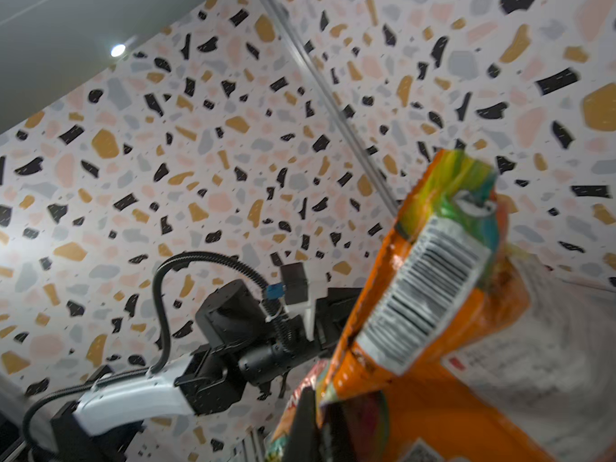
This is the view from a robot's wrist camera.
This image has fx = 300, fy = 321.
the surface at x=175, y=160 to the surface at x=263, y=322 straight line: 0.587 metres
estimated depth of the surface at x=175, y=160: 0.797 metres
spatial distance the surface at x=604, y=149 to the surface at x=276, y=7: 0.793 metres
the surface at x=263, y=322 range from camera: 0.365 metres
